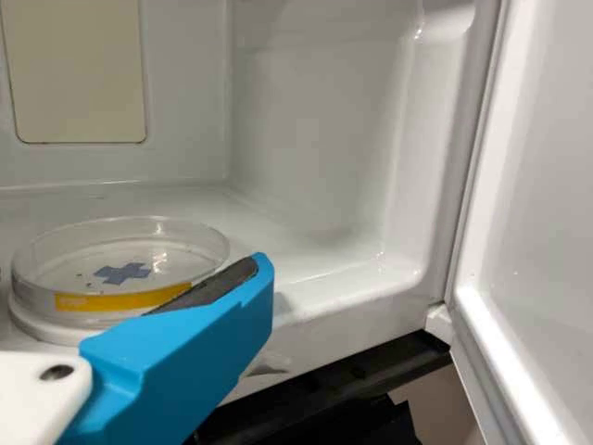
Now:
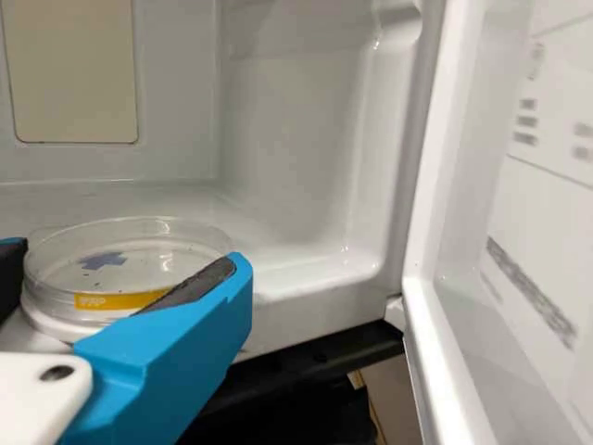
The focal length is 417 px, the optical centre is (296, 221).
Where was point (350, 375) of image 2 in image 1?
[392, 391]
